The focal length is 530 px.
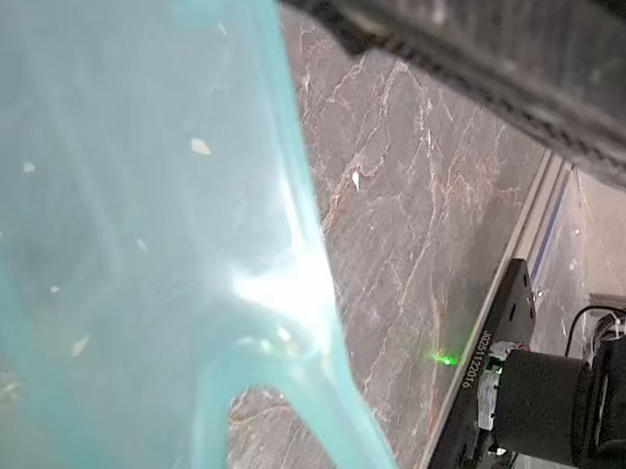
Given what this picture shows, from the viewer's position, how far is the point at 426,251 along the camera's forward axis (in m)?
0.27

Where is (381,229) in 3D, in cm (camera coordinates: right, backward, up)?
(3.2, -23.7, 0.2)

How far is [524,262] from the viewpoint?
378mm

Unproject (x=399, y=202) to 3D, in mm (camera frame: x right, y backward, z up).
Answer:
(42, -249, 14)

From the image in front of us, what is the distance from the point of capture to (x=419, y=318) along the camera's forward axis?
10.66 inches

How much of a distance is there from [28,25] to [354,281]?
13.8 cm

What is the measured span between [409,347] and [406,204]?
0.07m

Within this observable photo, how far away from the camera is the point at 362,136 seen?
22.3cm

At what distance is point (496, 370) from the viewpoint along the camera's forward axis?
1.042 ft

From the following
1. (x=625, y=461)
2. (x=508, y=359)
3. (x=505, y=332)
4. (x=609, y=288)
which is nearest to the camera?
(x=625, y=461)

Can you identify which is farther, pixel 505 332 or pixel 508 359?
pixel 505 332

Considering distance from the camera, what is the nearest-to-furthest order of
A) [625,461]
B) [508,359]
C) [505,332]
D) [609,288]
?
[625,461], [508,359], [505,332], [609,288]

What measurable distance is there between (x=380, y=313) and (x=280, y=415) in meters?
0.07

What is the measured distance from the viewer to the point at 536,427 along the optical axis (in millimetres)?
294

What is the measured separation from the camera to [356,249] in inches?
8.76

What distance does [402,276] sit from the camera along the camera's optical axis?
254mm

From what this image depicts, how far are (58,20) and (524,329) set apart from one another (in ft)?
1.16

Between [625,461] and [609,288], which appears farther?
[609,288]

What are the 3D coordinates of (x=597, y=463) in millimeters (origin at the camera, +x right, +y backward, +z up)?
(153, -259, -115)

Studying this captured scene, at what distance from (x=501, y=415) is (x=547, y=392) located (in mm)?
32

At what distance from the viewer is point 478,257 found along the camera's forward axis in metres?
0.33
